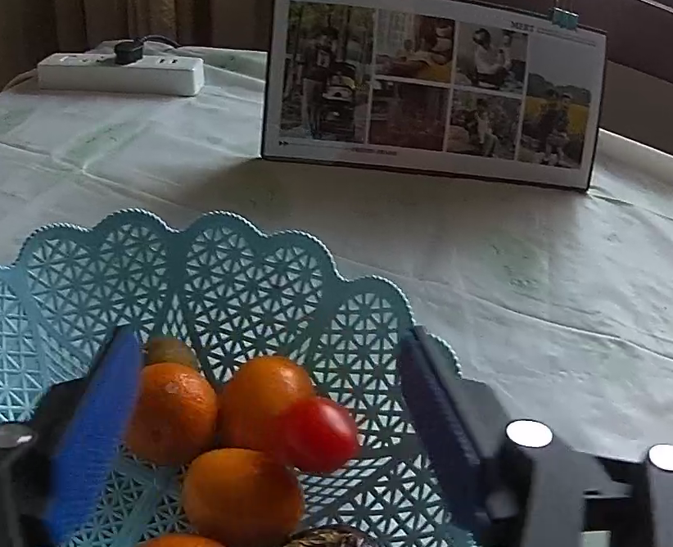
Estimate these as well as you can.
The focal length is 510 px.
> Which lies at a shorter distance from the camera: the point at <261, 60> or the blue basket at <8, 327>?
It's the blue basket at <8, 327>.
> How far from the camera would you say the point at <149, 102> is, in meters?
About 0.450m from the camera.
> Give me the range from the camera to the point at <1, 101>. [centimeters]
It's roughly 42.5cm from the lens.
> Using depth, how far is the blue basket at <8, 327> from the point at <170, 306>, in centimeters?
The distance is about 7.7cm.
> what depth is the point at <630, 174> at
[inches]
About 18.1in from the camera.
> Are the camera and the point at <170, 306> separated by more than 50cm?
nope
